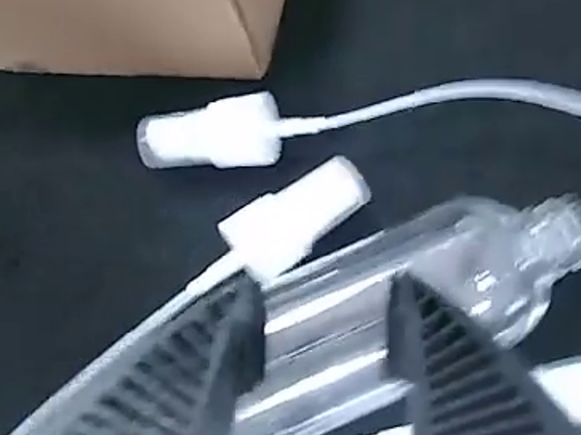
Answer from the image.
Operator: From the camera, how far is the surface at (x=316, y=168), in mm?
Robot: The surface at (x=316, y=168) sits about 238 millimetres away.
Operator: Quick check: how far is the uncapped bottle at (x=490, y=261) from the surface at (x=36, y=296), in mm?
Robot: roughly 147 millimetres
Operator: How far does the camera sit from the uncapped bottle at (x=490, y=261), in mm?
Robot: I'd estimate 189 millimetres.
